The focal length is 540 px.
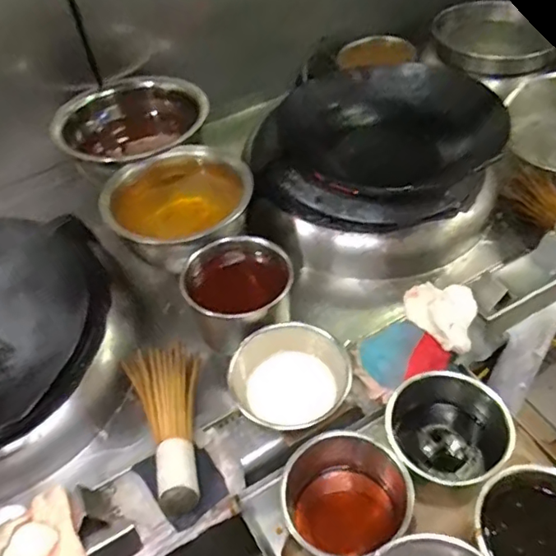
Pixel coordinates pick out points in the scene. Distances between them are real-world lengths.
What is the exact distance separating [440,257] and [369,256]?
15.0 cm

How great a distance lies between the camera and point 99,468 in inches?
33.29

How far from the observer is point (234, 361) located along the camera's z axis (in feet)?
2.598

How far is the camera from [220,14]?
5.008ft

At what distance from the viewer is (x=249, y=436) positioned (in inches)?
30.95

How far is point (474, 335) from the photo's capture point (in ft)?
2.836

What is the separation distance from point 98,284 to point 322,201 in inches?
16.98

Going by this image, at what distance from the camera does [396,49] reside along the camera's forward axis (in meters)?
1.386

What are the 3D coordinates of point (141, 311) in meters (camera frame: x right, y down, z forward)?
(-0.251, 0.062, 1.003)

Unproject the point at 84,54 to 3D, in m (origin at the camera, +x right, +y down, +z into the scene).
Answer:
(-0.466, -0.537, 1.307)

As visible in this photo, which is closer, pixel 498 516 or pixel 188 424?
pixel 498 516

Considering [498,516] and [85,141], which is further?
[85,141]

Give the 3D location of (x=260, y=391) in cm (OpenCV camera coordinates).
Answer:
(-2.6, 16.5, 79.4)

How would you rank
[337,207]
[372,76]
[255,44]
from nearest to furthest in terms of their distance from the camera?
[337,207] < [372,76] < [255,44]

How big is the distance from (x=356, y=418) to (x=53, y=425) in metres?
0.455

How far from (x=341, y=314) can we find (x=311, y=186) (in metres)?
0.249

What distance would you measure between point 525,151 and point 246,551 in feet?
3.459

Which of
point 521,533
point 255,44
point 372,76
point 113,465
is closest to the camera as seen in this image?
point 521,533

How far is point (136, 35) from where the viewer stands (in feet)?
4.520

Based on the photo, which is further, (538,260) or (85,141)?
(85,141)

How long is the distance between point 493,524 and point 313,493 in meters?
0.226

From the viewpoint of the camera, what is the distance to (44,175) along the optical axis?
4.195 ft

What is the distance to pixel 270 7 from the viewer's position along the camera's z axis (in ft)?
5.235
